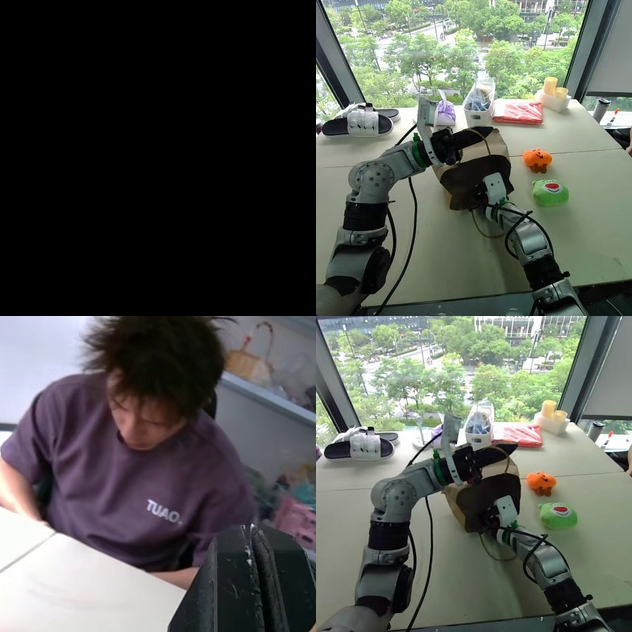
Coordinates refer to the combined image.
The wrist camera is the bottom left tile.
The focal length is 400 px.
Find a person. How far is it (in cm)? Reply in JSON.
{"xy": [133, 474], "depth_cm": 84.6}
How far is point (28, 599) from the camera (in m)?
0.47
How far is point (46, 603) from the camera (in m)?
0.48
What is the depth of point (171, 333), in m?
0.62
